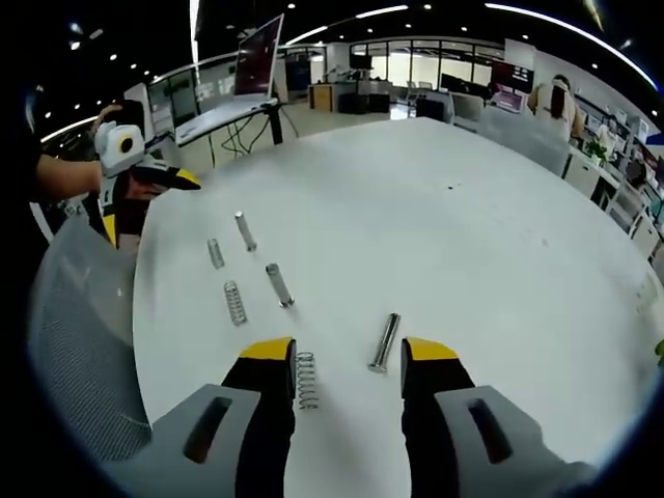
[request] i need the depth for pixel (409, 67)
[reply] roughly 4034 millimeters
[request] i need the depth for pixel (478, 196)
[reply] roughly 368 millimeters
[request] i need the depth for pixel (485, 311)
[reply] roughly 198 millimeters
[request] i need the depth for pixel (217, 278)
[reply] roughly 249 millimeters
